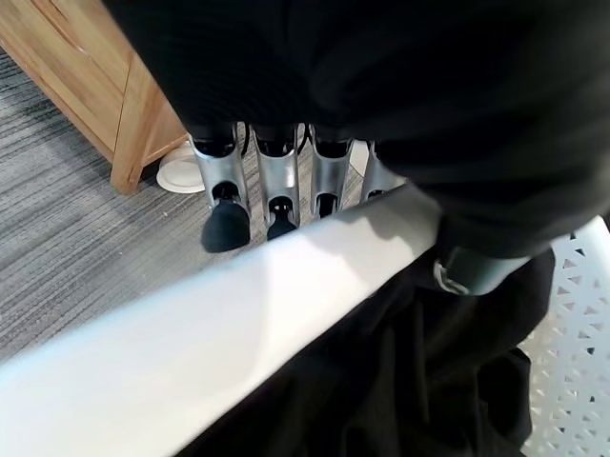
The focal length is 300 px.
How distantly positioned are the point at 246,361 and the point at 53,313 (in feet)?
2.183

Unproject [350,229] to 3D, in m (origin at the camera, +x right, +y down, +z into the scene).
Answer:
(0.013, -0.004, 0.092)

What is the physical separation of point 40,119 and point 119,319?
75.9 cm

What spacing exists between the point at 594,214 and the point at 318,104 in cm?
6.8

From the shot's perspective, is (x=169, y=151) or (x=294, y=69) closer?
(x=294, y=69)

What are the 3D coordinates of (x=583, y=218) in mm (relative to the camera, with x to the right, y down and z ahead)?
(63, -6, 68)

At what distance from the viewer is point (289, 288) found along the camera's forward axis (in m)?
0.080

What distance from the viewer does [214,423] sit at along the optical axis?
0.075 m

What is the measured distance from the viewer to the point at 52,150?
23.27 inches

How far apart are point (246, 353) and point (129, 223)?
0.696m

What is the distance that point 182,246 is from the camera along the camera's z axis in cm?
71.5

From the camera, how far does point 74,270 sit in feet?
1.903

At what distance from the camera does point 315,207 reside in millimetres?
148

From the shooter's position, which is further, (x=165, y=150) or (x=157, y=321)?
(x=165, y=150)

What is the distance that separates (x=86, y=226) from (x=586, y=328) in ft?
2.471

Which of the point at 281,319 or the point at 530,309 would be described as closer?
the point at 281,319

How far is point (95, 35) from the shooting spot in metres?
0.438

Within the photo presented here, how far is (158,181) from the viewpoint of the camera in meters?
0.678

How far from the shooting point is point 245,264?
7.9 centimetres

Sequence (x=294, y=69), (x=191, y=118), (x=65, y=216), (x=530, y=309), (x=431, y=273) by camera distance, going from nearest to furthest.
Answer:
(x=294, y=69) < (x=191, y=118) < (x=431, y=273) < (x=530, y=309) < (x=65, y=216)

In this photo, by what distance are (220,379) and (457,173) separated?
0.070 meters

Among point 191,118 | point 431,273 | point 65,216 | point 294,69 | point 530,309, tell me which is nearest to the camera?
point 294,69

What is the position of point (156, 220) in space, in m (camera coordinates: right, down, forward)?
(-0.352, -0.055, 0.688)
